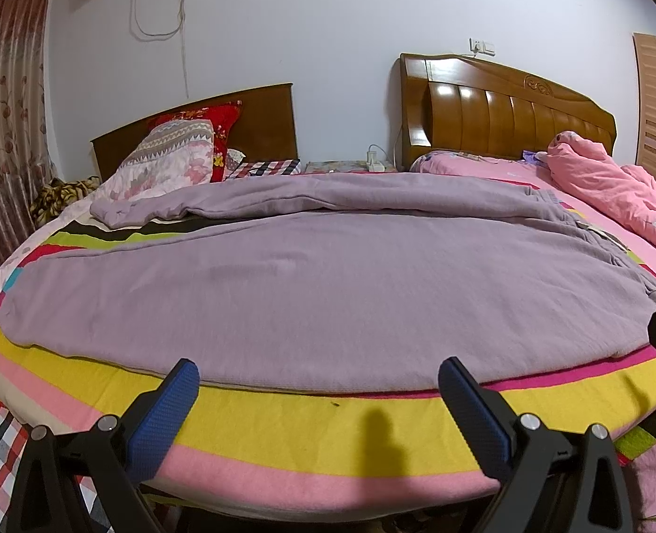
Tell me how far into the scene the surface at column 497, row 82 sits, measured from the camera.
123.0 centimetres
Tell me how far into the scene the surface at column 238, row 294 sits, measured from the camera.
25.7 centimetres
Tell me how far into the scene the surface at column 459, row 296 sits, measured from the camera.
23.3 centimetres
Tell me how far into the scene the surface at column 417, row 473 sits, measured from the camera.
12.1 centimetres
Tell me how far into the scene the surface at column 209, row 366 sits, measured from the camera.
19.0 centimetres
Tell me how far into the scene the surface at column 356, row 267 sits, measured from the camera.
28.1 centimetres
